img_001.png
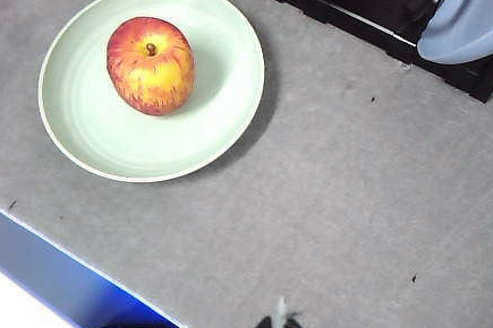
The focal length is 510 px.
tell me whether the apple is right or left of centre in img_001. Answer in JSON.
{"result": "left"}
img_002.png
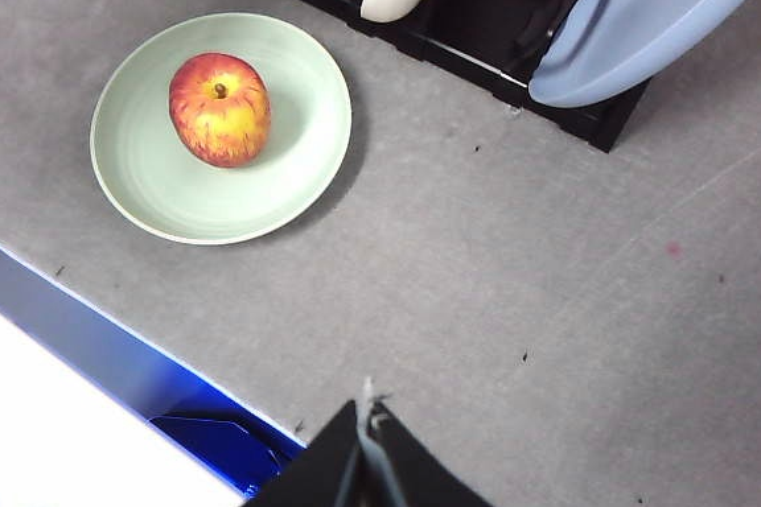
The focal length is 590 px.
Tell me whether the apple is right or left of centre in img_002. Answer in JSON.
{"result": "left"}
